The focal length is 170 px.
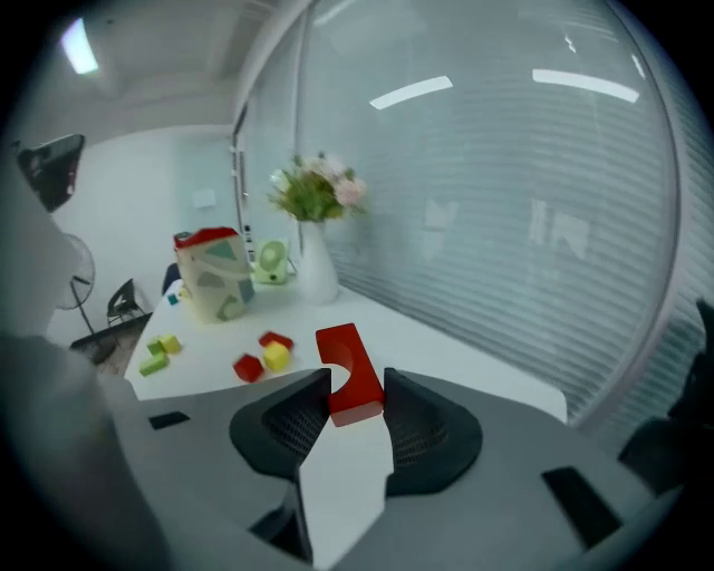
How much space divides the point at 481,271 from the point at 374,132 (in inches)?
16.85

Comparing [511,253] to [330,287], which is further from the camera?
[330,287]

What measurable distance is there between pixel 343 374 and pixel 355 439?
0.099 metres

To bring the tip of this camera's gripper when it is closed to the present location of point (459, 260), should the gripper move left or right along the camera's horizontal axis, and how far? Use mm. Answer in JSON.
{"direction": "right", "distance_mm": 222}

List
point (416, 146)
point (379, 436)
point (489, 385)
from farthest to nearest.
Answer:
point (416, 146) → point (489, 385) → point (379, 436)

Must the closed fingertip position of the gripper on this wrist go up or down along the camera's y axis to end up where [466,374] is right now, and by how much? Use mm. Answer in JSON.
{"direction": "down", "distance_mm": 87}

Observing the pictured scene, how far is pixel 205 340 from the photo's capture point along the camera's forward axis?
11.12 inches

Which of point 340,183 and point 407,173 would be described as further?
point 407,173

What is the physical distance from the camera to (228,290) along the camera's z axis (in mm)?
343

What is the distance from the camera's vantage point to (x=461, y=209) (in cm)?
28.9

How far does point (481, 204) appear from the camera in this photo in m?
0.256

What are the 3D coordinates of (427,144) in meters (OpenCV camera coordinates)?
(0.147, -0.298, 0.277)

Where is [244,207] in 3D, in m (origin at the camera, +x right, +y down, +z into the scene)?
(-1.657, -1.143, 2.071)

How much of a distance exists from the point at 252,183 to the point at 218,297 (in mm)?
1316

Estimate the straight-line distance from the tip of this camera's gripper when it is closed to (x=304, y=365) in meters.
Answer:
0.183

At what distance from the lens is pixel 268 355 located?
0.230 meters

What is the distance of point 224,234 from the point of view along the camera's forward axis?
32.1 cm

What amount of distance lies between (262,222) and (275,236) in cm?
28.5

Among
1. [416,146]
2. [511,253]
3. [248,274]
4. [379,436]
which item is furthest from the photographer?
[248,274]

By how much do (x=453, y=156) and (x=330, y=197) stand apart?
0.866ft

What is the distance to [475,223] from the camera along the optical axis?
279mm

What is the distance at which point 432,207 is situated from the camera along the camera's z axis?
0.334m

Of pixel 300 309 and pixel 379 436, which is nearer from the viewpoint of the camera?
pixel 379 436

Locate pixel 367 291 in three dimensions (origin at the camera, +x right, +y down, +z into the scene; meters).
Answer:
(0.032, 0.020, 0.560)

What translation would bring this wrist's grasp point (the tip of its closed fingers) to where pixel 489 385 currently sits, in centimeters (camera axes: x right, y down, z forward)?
(20.6, 9.8, 8.8)

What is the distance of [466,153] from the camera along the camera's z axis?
235 mm

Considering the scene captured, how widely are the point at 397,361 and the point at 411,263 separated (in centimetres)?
25.0
